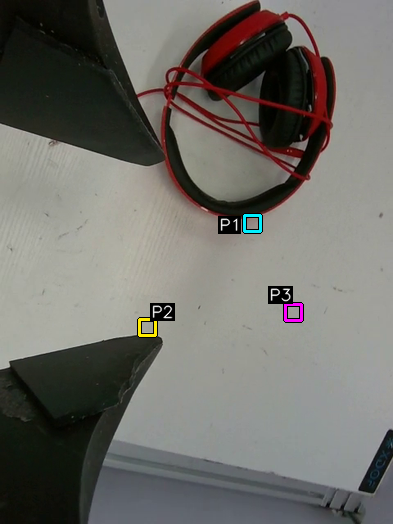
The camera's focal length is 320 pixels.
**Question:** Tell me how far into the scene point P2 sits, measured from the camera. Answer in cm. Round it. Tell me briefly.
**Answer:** Somewhere near 38 centimetres.

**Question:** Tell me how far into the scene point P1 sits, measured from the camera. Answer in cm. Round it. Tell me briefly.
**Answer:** Somewhere near 38 centimetres.

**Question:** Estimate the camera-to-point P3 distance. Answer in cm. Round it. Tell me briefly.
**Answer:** 41 centimetres or so.

